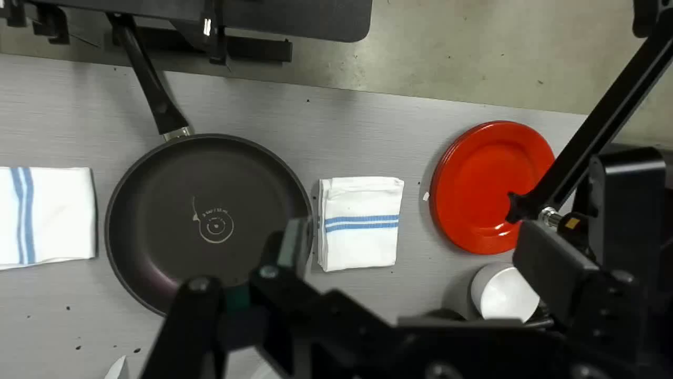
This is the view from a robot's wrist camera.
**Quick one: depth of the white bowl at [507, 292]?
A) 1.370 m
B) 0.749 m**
B

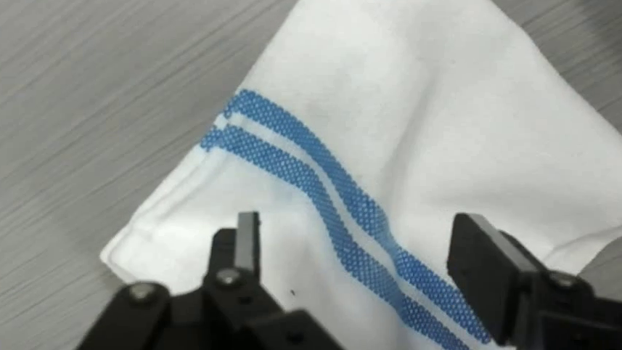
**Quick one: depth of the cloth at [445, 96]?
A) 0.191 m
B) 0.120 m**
A

